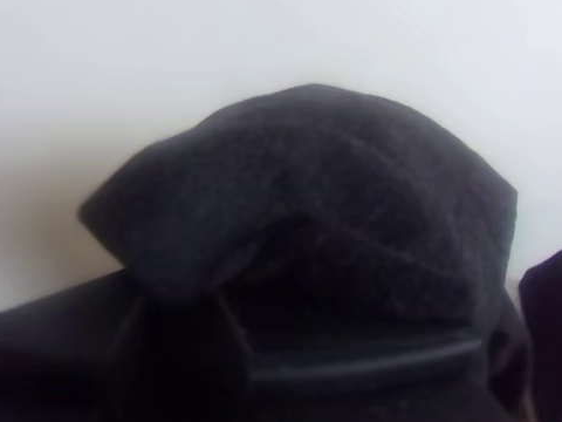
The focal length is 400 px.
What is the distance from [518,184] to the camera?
49.3 centimetres

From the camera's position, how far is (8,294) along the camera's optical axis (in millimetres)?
486

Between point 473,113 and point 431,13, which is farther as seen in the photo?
point 473,113

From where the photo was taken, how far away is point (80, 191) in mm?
407

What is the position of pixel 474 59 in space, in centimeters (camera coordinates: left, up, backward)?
(-22.3, 15.3, -38.5)

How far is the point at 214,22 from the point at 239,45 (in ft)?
0.101

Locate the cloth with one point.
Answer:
(335,176)

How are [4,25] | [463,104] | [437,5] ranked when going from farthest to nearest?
[463,104] → [437,5] → [4,25]

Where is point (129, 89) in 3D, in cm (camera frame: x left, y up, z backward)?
(14.3, 11.6, -35.3)

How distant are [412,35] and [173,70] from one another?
241mm

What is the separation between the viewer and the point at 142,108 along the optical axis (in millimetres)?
366

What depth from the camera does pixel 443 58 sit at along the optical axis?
1.245ft

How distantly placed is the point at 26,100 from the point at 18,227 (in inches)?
6.93

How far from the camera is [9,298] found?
0.490 meters

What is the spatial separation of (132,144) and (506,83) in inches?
16.97

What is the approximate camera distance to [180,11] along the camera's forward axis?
1.049 feet

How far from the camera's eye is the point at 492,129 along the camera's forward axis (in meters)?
0.436

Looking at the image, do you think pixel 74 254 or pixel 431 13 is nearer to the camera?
pixel 431 13
